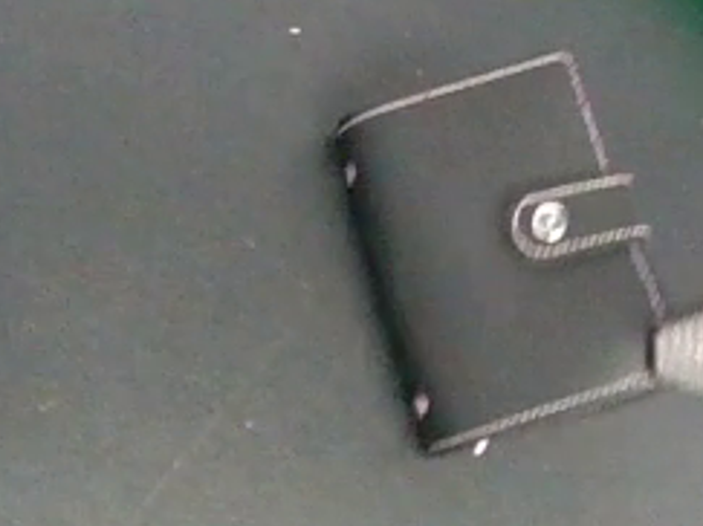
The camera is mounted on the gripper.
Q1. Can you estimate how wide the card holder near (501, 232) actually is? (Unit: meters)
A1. 0.079 m

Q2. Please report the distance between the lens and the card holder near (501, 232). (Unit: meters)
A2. 0.326 m

